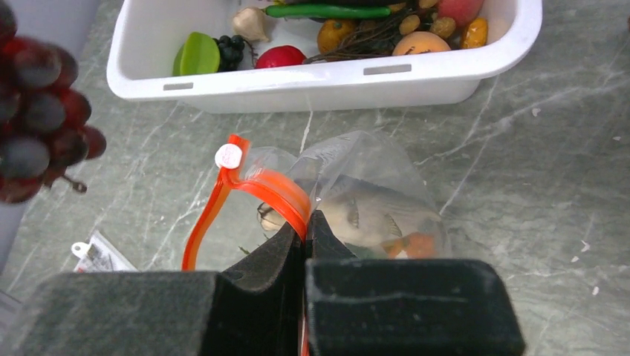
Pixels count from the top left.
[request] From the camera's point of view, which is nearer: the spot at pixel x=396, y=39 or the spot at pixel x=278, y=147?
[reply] spot at pixel x=396, y=39
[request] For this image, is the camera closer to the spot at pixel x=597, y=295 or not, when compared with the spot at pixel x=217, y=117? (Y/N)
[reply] Y
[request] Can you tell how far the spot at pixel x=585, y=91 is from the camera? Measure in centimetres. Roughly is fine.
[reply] 34
